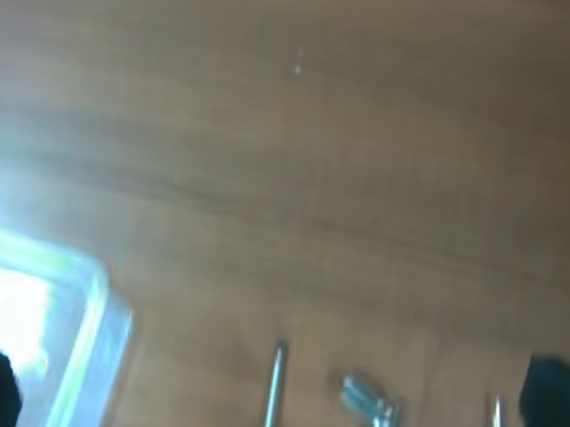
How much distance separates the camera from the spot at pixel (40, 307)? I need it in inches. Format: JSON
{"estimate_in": 13.6}

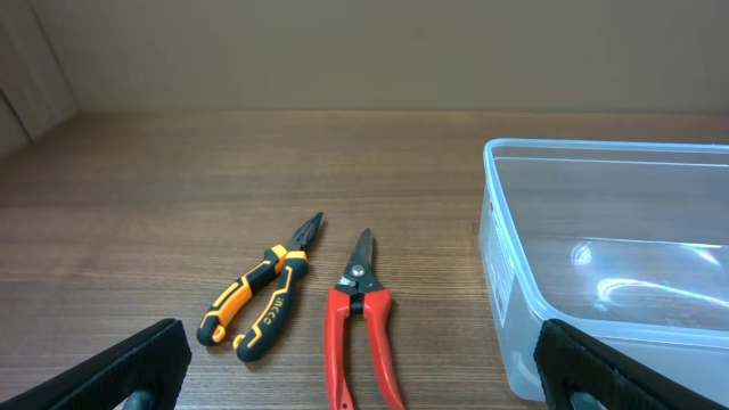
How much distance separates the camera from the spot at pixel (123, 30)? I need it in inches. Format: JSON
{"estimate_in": 22.2}

